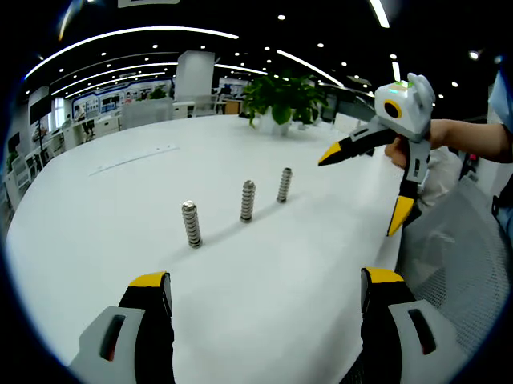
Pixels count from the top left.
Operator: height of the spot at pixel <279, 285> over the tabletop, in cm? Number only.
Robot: 0.0
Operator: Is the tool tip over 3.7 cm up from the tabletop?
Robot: yes
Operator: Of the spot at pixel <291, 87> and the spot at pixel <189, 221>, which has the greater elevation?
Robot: spot at pixel <291, 87>
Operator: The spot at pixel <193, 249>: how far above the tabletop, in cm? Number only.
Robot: 0.0
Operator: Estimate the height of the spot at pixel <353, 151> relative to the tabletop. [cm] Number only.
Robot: 10.8
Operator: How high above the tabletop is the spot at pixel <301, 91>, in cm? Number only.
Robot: 21.0
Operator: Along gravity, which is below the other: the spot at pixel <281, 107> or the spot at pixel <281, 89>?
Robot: spot at pixel <281, 107>
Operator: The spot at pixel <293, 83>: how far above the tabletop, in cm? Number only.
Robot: 23.6
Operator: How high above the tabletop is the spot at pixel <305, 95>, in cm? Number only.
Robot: 19.8
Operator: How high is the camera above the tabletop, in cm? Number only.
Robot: 16.0
